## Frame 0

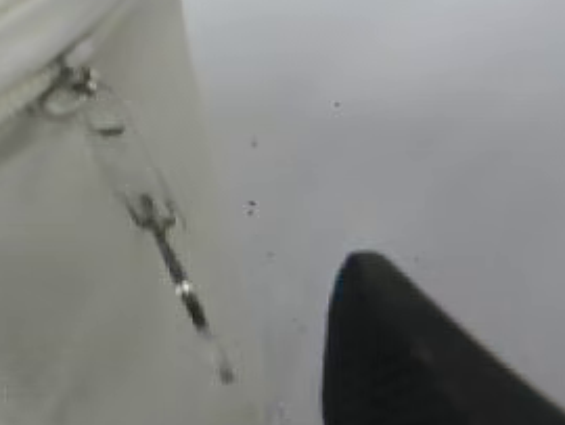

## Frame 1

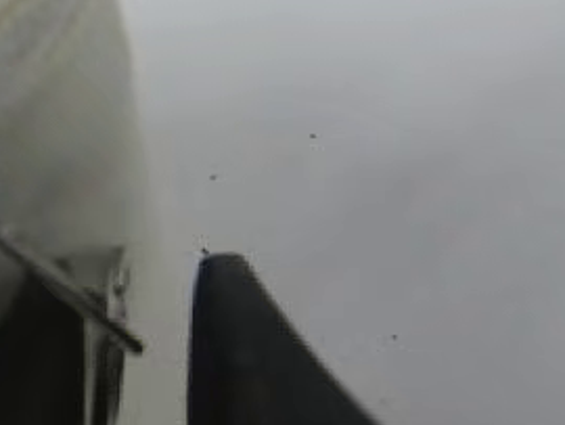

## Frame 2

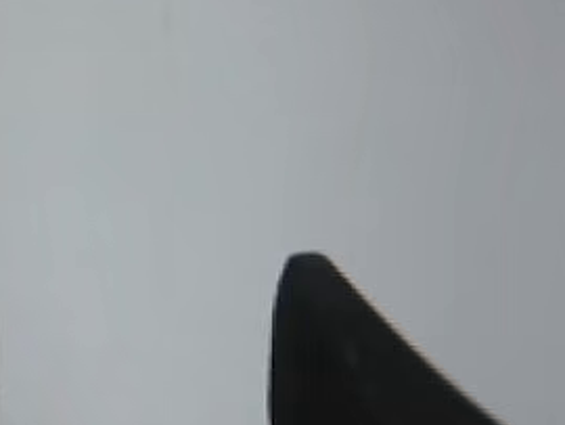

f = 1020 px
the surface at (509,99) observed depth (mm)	411
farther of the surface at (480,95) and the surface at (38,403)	surface at (480,95)
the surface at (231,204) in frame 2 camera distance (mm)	365
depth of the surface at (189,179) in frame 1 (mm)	237
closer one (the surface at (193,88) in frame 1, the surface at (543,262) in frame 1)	surface at (543,262) in frame 1
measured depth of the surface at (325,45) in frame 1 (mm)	253
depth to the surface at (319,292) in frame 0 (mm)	239
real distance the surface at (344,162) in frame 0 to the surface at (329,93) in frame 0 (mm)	23
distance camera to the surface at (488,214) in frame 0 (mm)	243
